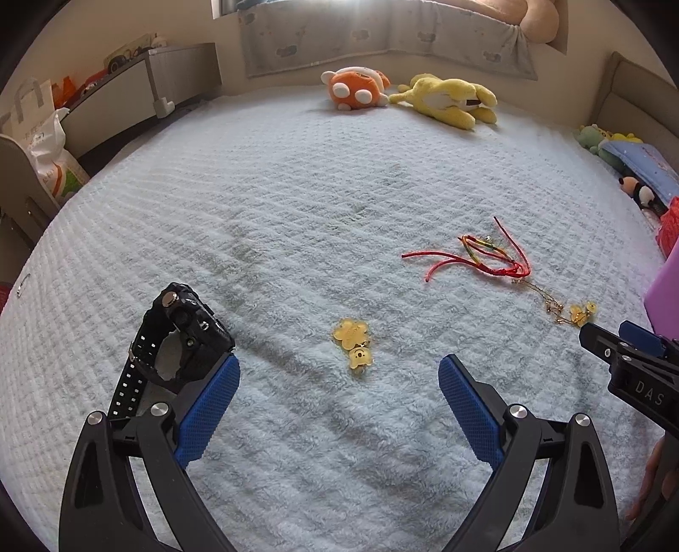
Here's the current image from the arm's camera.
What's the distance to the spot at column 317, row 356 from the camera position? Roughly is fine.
14 cm
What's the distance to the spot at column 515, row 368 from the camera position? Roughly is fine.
13 cm
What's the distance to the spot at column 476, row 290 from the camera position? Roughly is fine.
17 cm
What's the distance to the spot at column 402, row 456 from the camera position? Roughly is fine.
11 cm
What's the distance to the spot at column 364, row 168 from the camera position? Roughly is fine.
28 cm
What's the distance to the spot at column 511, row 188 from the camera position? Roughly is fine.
27 cm
